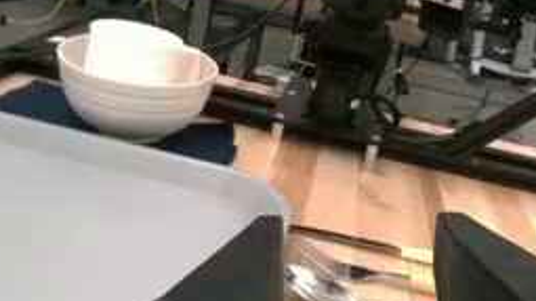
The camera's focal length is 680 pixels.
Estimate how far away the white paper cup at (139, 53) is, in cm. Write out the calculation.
True span ≈ 9.0 cm
Opposite edges: (90, 46), (181, 60)
Span in pixels = sqrt((181 - 90)^2 + (60 - 46)^2) = 92 px
Distance = focal length * true span / span in pixels = 680 * 9.0 / 92 = 66.5 cm
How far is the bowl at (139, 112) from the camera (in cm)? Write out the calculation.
True span ≈ 12.8 cm
Opposite edges: (61, 81), (205, 101)
Span in pixels = sqrt((205 - 61)^2 + (101 - 81)^2) = 145 px
Distance = focal length * true span / span in pixels = 680 * 12.8 / 145 = 60.0 cm
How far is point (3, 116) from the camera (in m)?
0.58
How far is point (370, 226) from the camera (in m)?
0.59
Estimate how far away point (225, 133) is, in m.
0.70
